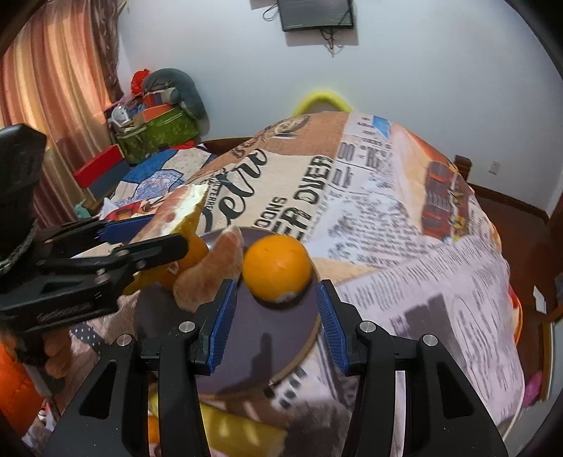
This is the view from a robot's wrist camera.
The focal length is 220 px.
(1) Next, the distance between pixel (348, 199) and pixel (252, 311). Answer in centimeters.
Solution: 22.3 centimeters.
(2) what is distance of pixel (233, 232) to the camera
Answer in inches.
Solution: 8.3 inches.
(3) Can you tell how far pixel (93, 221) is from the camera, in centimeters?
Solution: 14.5 centimeters.
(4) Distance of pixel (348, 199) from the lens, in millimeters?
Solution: 321 millimeters.
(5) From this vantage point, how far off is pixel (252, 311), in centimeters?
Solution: 19.5 centimeters.
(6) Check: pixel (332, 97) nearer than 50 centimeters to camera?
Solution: No.
